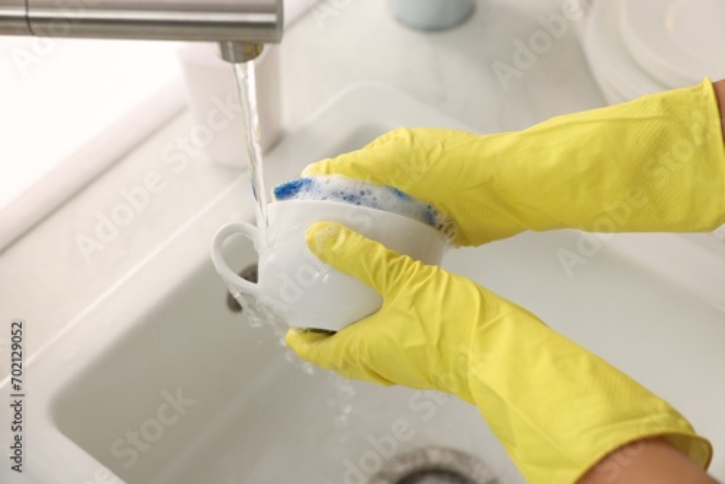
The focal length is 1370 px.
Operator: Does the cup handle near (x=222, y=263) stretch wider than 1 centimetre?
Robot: Yes
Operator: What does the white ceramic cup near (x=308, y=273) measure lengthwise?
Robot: Approximately 12.5 centimetres
